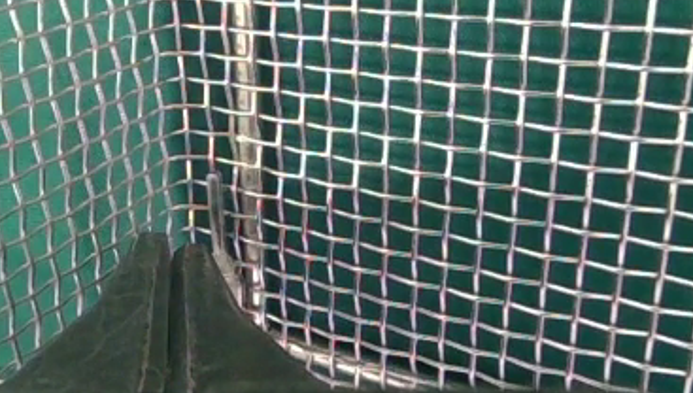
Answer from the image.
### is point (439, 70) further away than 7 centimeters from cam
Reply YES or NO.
YES

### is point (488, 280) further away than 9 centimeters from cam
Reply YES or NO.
YES

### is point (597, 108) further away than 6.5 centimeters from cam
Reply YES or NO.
YES

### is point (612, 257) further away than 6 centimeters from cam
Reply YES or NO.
YES

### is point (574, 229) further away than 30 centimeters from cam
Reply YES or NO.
NO

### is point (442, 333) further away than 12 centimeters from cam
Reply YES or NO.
YES

